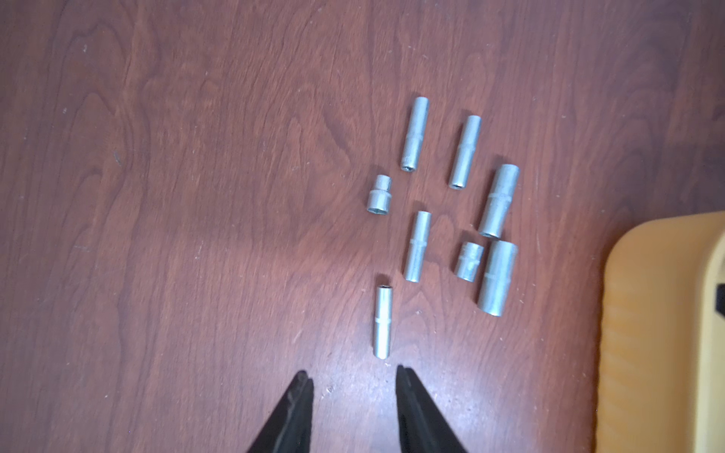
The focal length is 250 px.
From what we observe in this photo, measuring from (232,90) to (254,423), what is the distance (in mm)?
223

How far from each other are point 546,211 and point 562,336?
0.090 meters

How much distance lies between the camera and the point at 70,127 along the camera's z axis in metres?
0.175

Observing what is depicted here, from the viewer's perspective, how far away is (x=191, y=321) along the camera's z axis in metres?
0.179

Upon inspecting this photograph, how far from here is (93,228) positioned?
0.176m

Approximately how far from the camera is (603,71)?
19.3 centimetres

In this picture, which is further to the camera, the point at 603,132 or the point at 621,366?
the point at 603,132

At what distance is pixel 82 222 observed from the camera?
0.176 m

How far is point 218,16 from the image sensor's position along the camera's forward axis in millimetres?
179

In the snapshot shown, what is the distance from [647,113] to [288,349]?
0.319m

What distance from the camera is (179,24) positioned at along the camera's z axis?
7.00 inches

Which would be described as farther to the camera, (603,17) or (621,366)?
(603,17)

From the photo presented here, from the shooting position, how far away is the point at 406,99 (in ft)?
0.609

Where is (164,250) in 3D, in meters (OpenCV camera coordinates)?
(-0.137, 0.014, 0.178)

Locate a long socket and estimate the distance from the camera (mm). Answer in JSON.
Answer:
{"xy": [383, 327], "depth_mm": 177}

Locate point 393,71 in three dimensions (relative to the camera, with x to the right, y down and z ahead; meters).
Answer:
(0.025, -0.107, 0.185)

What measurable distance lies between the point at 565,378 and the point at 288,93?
0.939 feet
